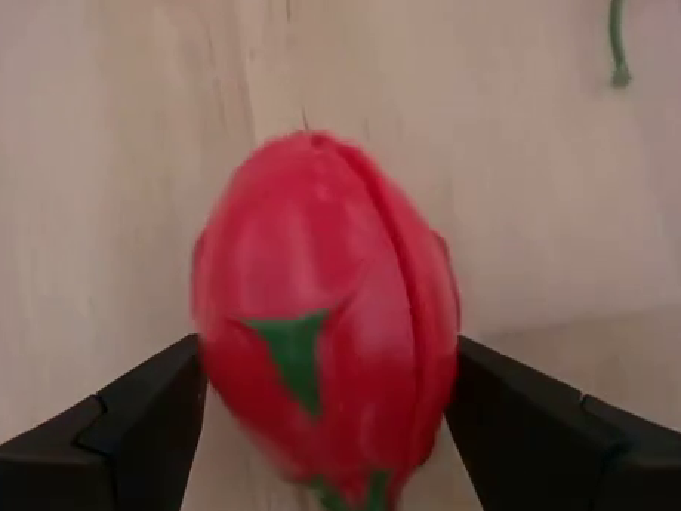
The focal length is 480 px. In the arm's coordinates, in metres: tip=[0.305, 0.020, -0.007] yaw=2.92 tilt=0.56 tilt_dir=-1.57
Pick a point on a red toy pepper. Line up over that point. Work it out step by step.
Red toy pepper: pixel (326, 320)
Going straight down, the gripper lands at: (332, 352)
Gap right in the picture ≈ 0.001 m
Gap up in the picture ≈ 0.004 m
Picture right, in the arm's axes = (cos(yaw), sin(yaw)) = (cos(2.92), sin(2.92)) = (-0.976, 0.220)
Picture up, in the arm's axes = (-sin(yaw), cos(yaw)) = (-0.220, -0.976)
Move = gap right · picture right + gap up · picture up = 0.001 · (-0.976, 0.220) + 0.004 · (-0.220, -0.976) = (-0.002, -0.004) m
New position = tip + move = (0.305, 0.020) + (-0.002, -0.004) = (0.303, 0.016) m
Length of the move = √((-0.002)² + (-0.004)²) = 0.004 m
Lined up before the move (within 0.02 m)? 0.004 < 0.02, so yes
